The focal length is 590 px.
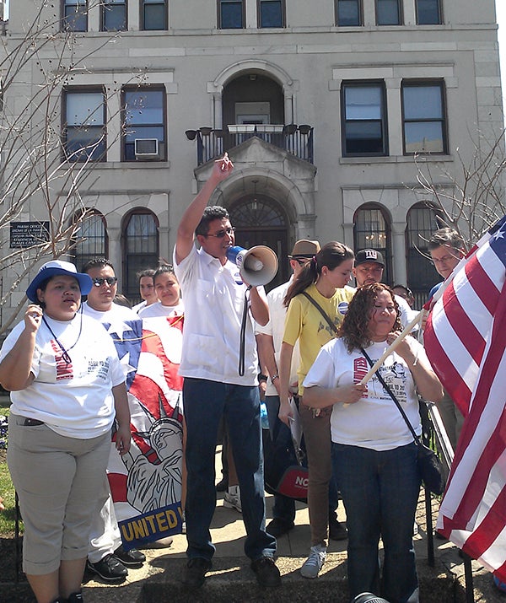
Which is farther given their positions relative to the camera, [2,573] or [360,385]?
[2,573]

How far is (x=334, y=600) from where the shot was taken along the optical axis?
148 inches

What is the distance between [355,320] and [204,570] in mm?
1821

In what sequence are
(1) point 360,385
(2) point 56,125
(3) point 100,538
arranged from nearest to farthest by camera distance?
(1) point 360,385 < (3) point 100,538 < (2) point 56,125

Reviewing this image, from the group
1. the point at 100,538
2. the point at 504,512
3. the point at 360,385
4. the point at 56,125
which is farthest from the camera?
the point at 56,125

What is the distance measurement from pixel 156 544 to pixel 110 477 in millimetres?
684

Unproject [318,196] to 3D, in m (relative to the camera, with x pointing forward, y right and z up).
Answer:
(15.59, 1.72, 2.75)

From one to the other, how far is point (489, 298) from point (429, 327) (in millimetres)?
321

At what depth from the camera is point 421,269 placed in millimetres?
15906

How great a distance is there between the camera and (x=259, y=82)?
16922 millimetres

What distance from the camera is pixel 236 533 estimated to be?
4699mm

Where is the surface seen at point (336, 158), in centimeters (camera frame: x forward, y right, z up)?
(1575, 223, 381)

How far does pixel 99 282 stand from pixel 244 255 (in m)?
1.67

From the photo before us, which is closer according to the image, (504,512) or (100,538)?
(504,512)

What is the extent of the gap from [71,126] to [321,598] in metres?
14.5

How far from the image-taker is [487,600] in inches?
142

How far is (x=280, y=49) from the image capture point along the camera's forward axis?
1586 cm

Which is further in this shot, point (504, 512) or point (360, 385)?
point (360, 385)

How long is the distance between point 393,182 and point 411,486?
13.4 metres

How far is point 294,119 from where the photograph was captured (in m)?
15.6

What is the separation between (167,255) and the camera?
15.5m

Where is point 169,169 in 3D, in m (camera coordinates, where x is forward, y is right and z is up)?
(15.73, -2.23, 3.49)

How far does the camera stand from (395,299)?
11.7 feet
